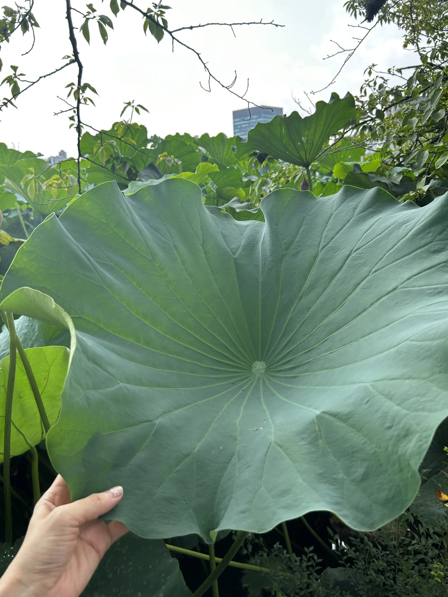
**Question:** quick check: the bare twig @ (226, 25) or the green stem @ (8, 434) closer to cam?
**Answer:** The green stem

